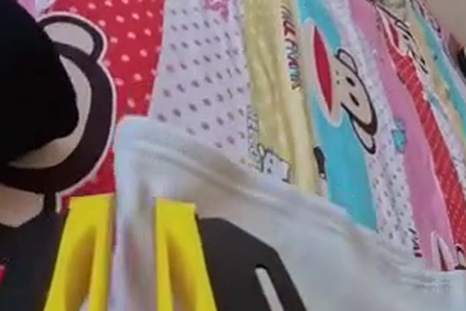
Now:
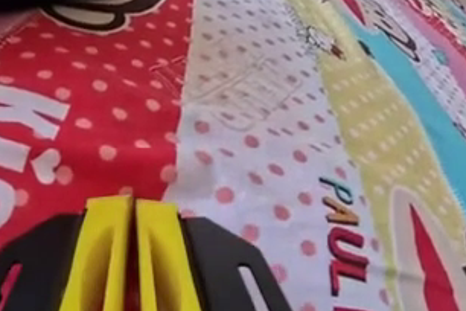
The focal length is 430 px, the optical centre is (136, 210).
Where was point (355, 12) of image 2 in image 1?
[325, 91]
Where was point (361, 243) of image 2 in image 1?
out of view
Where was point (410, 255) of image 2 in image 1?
out of view
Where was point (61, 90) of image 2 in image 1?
out of view
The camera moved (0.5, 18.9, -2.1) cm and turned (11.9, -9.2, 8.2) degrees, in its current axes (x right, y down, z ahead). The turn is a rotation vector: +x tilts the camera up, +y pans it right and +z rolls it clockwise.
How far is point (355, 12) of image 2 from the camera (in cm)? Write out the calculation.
Match in image 1: (325, 91)
Lens distortion: too large to triangulate
Depth by eye ≈ 53.9 cm
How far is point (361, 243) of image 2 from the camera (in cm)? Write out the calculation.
Match in image 1: out of view, so can't triangulate
Depth by eye ≈ 19.8 cm
